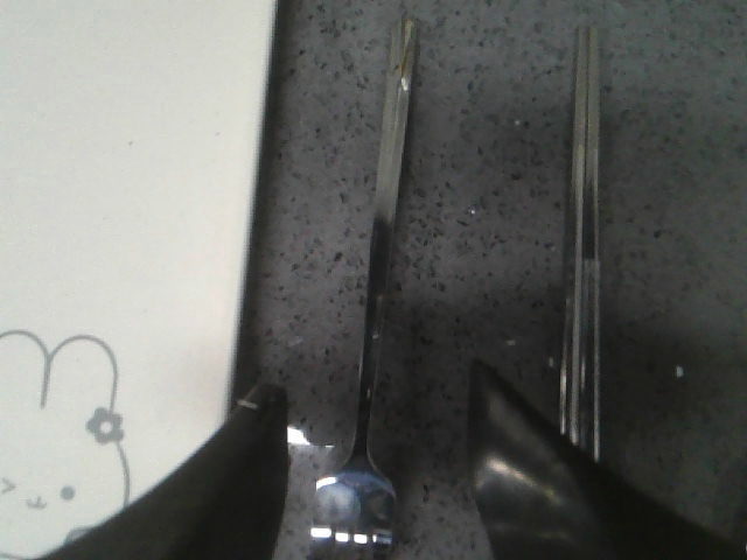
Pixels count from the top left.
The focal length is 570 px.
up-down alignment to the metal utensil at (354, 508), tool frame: Down by 6 centimeters.
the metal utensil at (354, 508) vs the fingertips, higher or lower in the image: Lower.
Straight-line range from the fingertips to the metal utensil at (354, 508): 7 centimeters.
